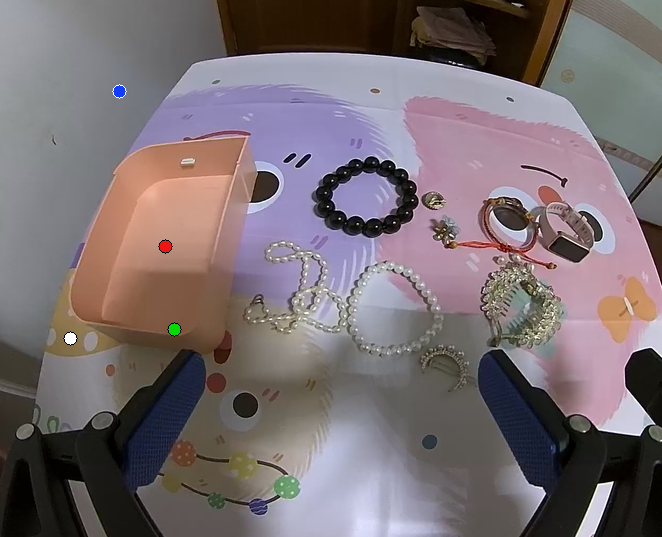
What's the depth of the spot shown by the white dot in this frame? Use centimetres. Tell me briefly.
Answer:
Somewhere near 21.9 centimeters.
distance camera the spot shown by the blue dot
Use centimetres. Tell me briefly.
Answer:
Approximately 74.7 centimeters.
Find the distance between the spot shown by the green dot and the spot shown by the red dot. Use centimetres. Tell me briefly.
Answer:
Approximately 7.8 centimeters.
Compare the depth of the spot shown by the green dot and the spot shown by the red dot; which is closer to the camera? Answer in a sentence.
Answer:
It's the spot shown by the green dot.
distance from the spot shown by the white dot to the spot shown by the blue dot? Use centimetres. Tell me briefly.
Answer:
~91.9 centimeters
